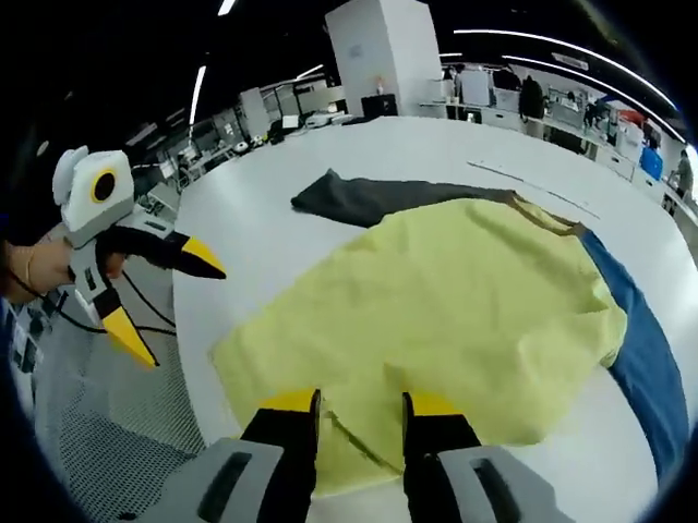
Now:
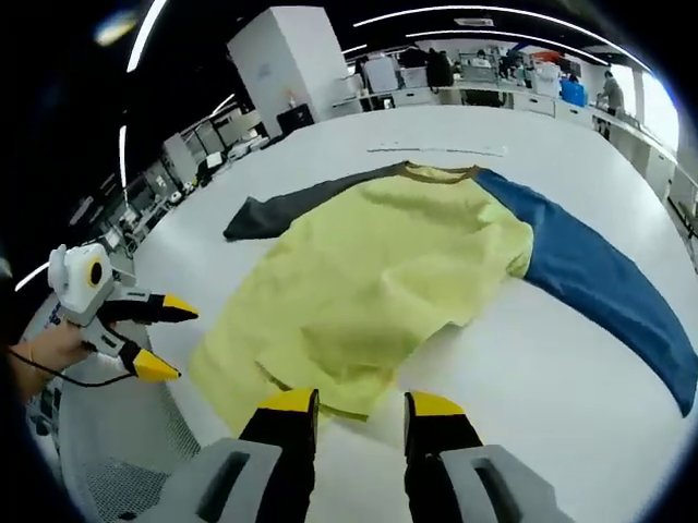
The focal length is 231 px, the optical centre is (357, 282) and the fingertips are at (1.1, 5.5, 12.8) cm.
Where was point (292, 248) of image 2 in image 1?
[380, 249]
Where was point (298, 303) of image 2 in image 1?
[383, 326]
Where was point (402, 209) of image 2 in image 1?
[511, 247]
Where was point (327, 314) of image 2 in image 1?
[422, 356]
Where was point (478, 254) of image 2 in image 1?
[594, 341]
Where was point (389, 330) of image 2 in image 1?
[511, 419]
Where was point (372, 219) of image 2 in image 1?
[478, 247]
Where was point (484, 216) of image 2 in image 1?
[597, 292]
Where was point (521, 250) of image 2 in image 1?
[618, 341]
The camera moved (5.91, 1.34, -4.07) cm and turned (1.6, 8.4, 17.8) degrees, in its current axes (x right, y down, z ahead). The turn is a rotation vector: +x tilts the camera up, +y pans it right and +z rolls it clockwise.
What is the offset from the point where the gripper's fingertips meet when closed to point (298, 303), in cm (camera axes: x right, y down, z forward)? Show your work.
Same point in image 1: (383, 326)
Lens distortion: small
Corrected for the turn = (383, 326) rotated by (-1.6, -8.4, -17.8) degrees = (363, 327)
Parallax in x = 363 - 298 = 65 px
Pixels from centre = 363 - 357 = 6 px
Depth = (focal length · move right - pixels from centre · move ahead) / parallax = (231 · 5.91 - 6 · (-4.07)) / 65 = (1365.21 - (-24.42)) / 65 = 1389.63 / 65 = 21.4 cm
Right of the camera = (x - centre x) · depth / focal length = (298 - 357) · 21.4 / 231 = -5.5 cm
Down from the camera = (y - centre y) · depth / focal length = (303 - 282) · 21.4 / 231 = 1.9 cm
From the fingertips = (right, down, depth) - fingertips = (-5.5, 1.9, 21.4) - (1.1, 5.5, 12.8) = (-6.6, -3.6, 8.6) cm
Between the fingers? no
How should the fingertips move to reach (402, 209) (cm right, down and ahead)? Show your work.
Same point in image 1: (511, 247)
Lens distortion: too large to triangulate
Depth ≈ 23.9 cm
Right of the camera ≈ 5.0 cm
Down from the camera ≈ -7.9 cm
From the fingertips = (right, down, depth) - fingertips = (5.0, -7.9, 23.9) - (1.1, 5.5, 12.8) = (3.9, -13.4, 11.1) cm
Between the fingers? no
